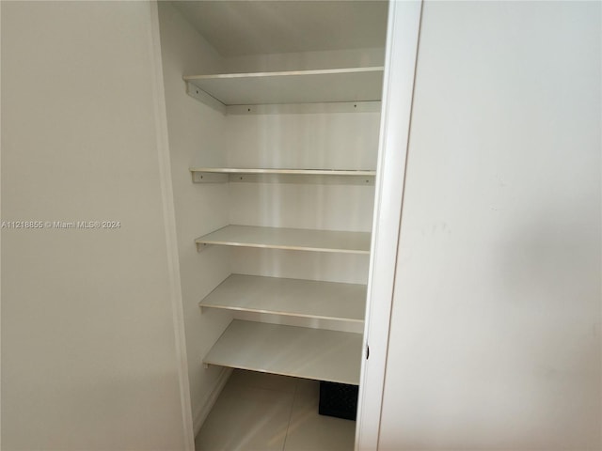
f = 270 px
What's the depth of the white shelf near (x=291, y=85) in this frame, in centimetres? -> Estimated at 93.6 centimetres.
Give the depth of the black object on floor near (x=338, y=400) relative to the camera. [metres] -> The depth is 1.167 metres.
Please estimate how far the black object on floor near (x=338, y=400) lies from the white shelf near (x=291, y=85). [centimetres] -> That's roughly 129.4 centimetres.
